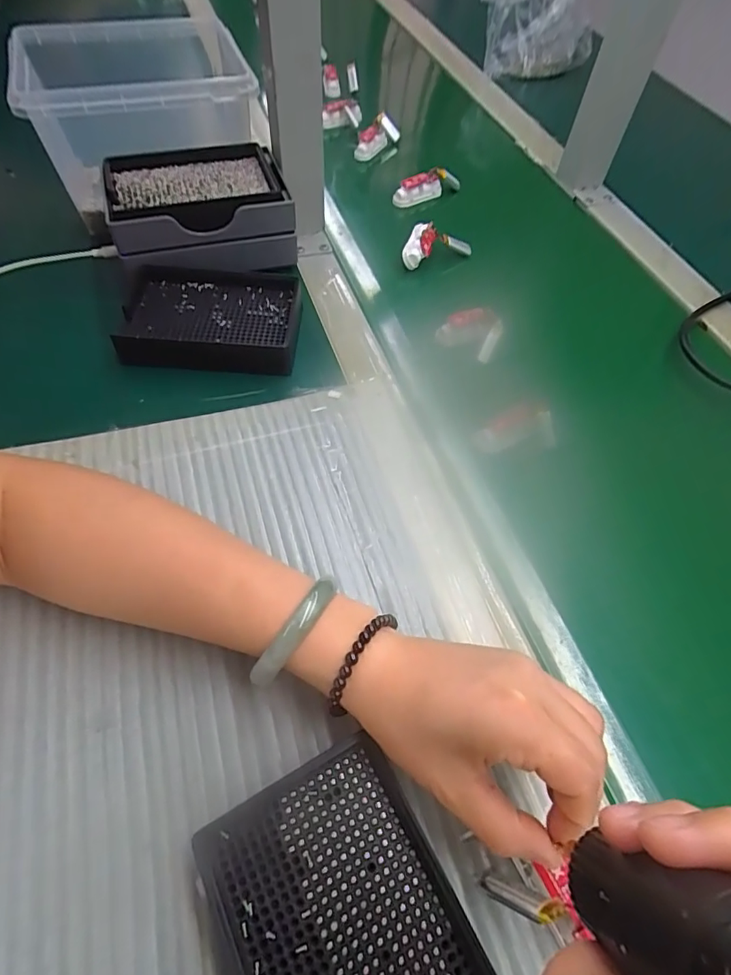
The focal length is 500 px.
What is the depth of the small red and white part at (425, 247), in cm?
49.6
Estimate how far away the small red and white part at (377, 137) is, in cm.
60.3
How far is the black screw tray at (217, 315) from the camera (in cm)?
41.6
